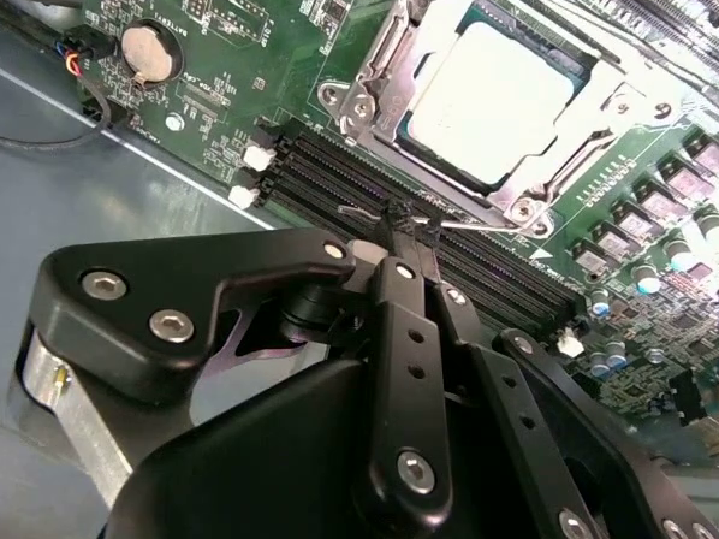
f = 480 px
Query: Camera distance of the spot at (295, 224) (meters)?
Result: about 0.212 m
Query: Check: the spot at (95, 390) nearer than 0.1 m to camera? Answer yes or no.
Result: yes
Query: Along the viewing direction, how far away is the spot at (416, 294) (meters)?
Result: about 0.114 m
Query: Depth of the spot at (76, 383) from the viewer (meters)?
Result: about 0.068 m
Query: Does the spot at (677, 286) lie beyond 0.3 m of the camera? Answer yes or no.
Result: no
Query: Checking: how far is the spot at (17, 52) from my camera right now (meters)?
Result: about 0.205 m
Query: What depth does the camera see the spot at (559, 220) at (meters)?
Result: about 0.181 m
Query: How far do you reckon the spot at (559, 220) is from the spot at (677, 286) (meters)?
Result: about 0.055 m
